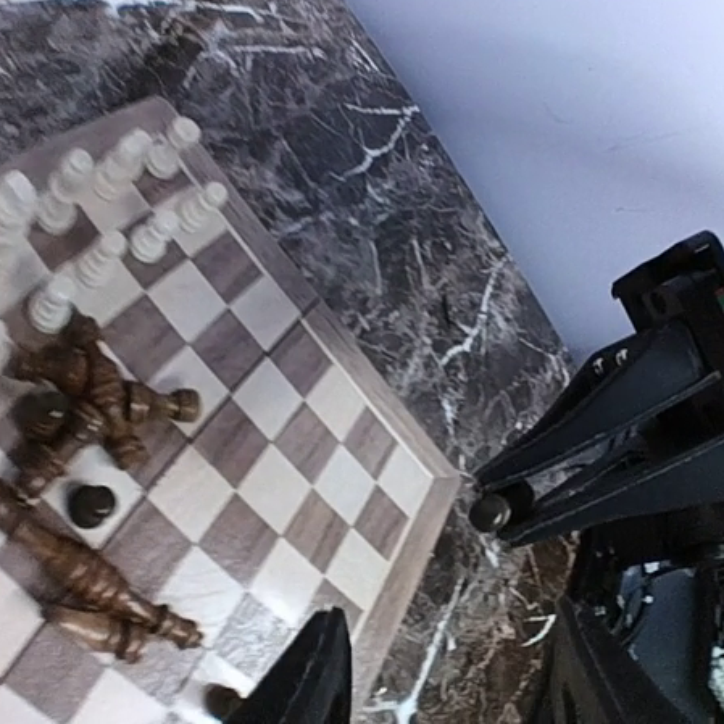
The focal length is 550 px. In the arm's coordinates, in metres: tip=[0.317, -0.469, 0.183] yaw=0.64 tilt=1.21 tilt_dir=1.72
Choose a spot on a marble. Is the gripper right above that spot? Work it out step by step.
Marble: at (54, 39)
Spot straight below the gripper: (168, 618)
Offset right in the picture ≈ -0.139 m
Offset up in the picture ≈ 0.258 m
Picture right, in the arm's axes = (cos(yaw), sin(yaw)) = (cos(0.64), sin(0.64)) = (0.802, 0.597)
Picture up, in the arm's axes = (-sin(yaw), cos(yaw)) = (-0.597, 0.802)
Move = offset right * picture right + offset up * picture up = -0.139 * (0.802, 0.597) + 0.258 * (-0.597, 0.802) = (-0.266, 0.124) m
Goal = tip + move = (0.317, -0.469) + (-0.266, 0.124) = (0.051, -0.345) m
Distance to move = sqrt((-0.266)^2 + 0.124^2) = 0.293 m
Lined up (within 0.02 m)? 0.293 >= 0.02, so no
